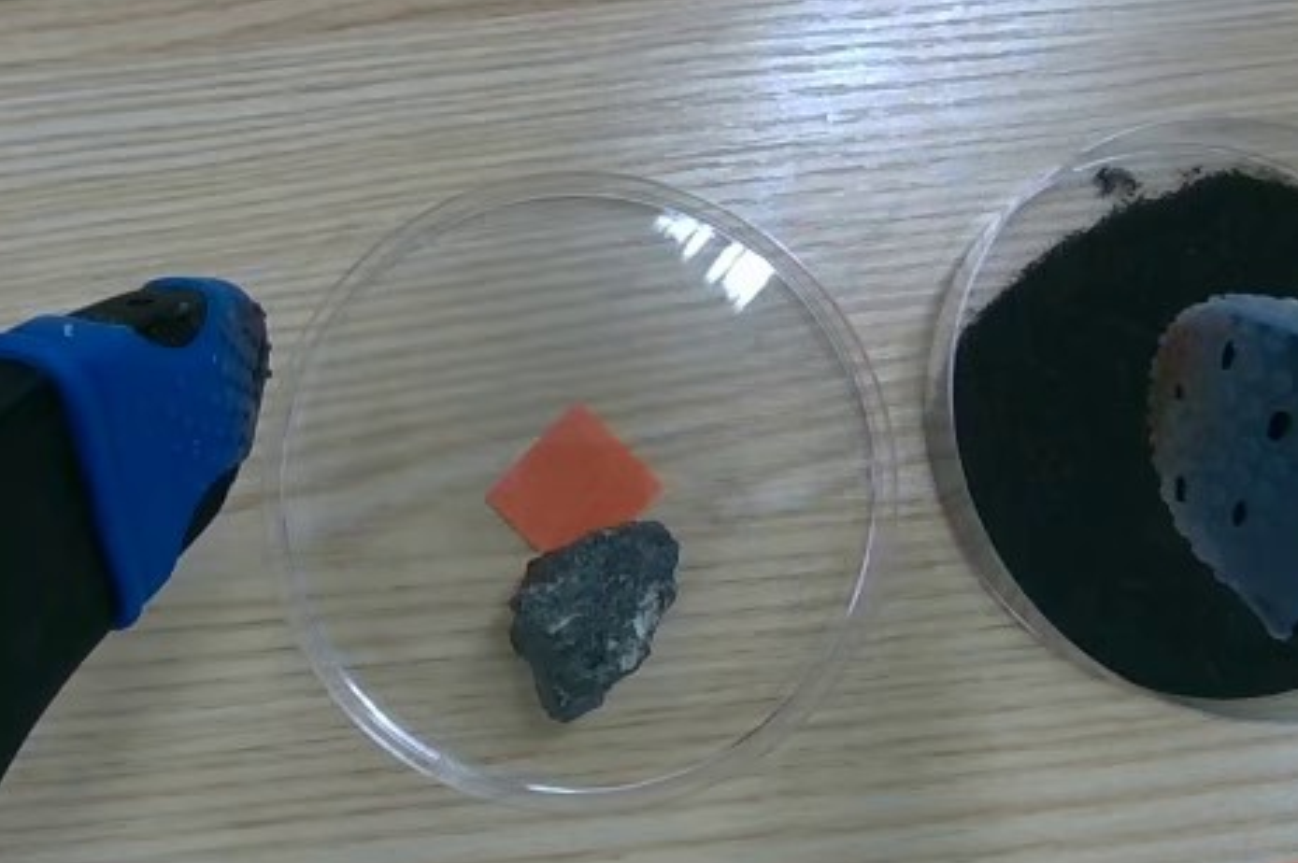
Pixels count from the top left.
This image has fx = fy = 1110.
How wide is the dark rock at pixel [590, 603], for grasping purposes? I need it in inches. Approximately 0.9 in
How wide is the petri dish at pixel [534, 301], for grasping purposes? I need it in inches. Approximately 3.7 in
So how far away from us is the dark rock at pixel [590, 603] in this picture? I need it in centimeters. Approximately 15.1 cm
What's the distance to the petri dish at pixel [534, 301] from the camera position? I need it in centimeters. Approximately 17.4 cm
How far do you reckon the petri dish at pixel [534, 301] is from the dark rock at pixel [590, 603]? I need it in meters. Approximately 0.049 m
